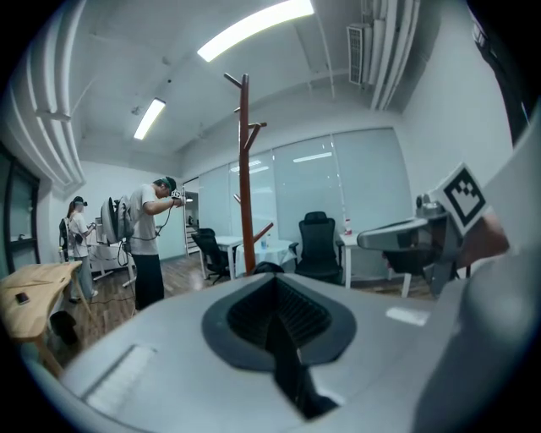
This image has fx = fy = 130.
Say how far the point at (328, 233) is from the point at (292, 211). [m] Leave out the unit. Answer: 0.71
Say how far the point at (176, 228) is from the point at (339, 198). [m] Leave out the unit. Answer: 4.41
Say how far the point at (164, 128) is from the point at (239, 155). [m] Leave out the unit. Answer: 3.74
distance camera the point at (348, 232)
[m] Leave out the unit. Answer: 1.55
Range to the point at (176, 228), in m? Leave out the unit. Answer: 3.45
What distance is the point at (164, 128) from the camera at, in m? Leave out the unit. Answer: 2.31
